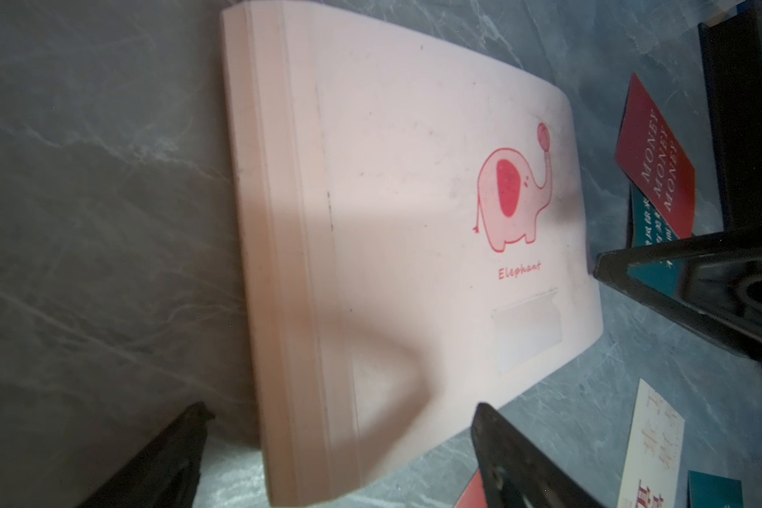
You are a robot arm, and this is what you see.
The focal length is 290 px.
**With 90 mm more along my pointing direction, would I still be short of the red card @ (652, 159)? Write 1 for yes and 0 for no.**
1

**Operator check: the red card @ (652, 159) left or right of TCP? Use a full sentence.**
With respect to the fingers, the red card @ (652, 159) is located on the right.

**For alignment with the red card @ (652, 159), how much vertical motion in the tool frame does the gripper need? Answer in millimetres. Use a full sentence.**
To line the gripper up with the red card @ (652, 159) in its own frame, it must move 42 mm up.

